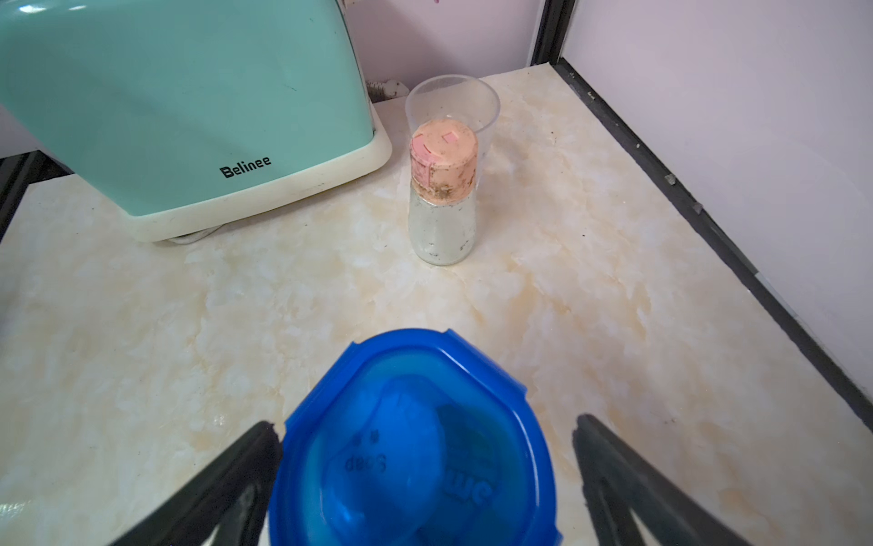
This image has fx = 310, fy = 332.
> Can you tell how far the bottle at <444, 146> is from the camera?
(A) 20.7 cm
(B) 11.4 cm
(C) 37.6 cm
A
> Tell me which way, left or right, the TCP should go for the bottle.
(A) right
(B) left
A
> How far sideways must you move the gripper to be aligned with the lid at <416, 461>, in centimetres?
0.3 cm left
